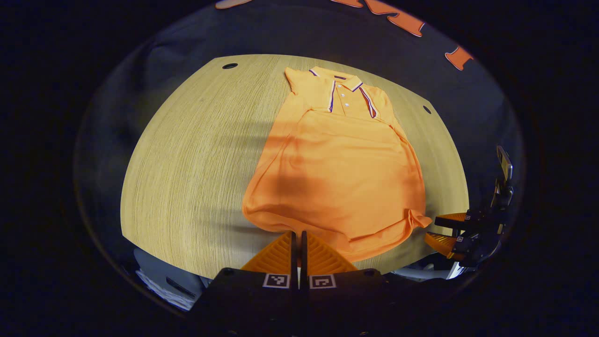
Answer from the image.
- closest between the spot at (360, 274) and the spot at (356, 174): spot at (360, 274)
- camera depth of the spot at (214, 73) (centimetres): 33.8
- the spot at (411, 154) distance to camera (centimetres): 28.8
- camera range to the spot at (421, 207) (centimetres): 23.8
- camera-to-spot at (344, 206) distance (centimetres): 22.6
